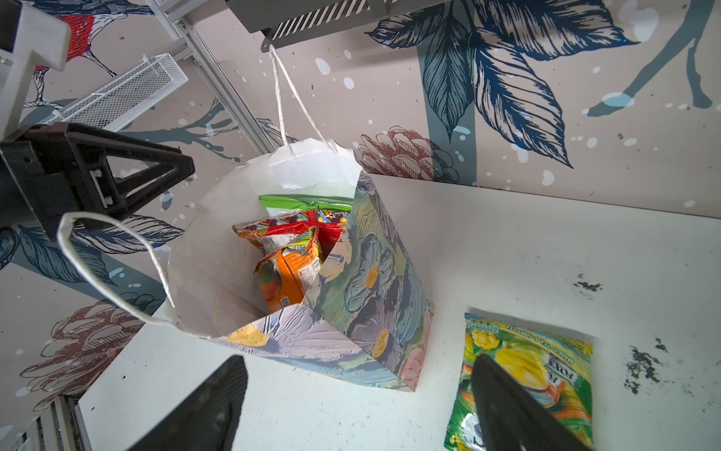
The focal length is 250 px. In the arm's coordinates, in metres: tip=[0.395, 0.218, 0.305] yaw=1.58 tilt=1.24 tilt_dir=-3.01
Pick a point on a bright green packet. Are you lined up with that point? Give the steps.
Bright green packet: at (546, 360)
Where the gripper would land, going straight down: (443, 444)
Error right in the image ~ 0.130 m
Error up in the image ~ 0.063 m
Image right, in the arm's axes = (cos(yaw), sin(yaw)) = (cos(1.58), sin(1.58)) = (-0.009, 1.000)
Image up, in the arm's axes = (-sin(yaw), cos(yaw)) = (-1.000, -0.009)
Move = error right * image right + error up * image up = 0.130 * (-0.009, 1.000) + 0.063 * (-1.000, -0.009) = (-0.064, 0.129) m
New position = tip + move = (0.395, 0.218) + (-0.064, 0.129) = (0.331, 0.347) m
Distance to move = sqrt((-0.064)**2 + 0.129**2) = 0.144 m
Lined up (within 0.02 m)? 0.144 >= 0.02, so no
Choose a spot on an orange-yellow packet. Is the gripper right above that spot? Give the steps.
Orange-yellow packet: at (286, 271)
Where the gripper would land, going straight down: (443, 444)
Error right in the image ~ -0.126 m
Error up in the image ~ 0.132 m
Image right, in the arm's axes = (cos(yaw), sin(yaw)) = (cos(1.58), sin(1.58)) = (-0.009, 1.000)
Image up, in the arm's axes = (-sin(yaw), cos(yaw)) = (-1.000, -0.009)
Move = error right * image right + error up * image up = -0.126 * (-0.009, 1.000) + 0.132 * (-1.000, -0.009) = (-0.131, -0.127) m
New position = tip + move = (0.395, 0.218) + (-0.131, -0.127) = (0.264, 0.091) m
Distance to move = sqrt((-0.131)**2 + (-0.127)**2) = 0.182 m
Lined up (within 0.02 m)? 0.182 >= 0.02, so no
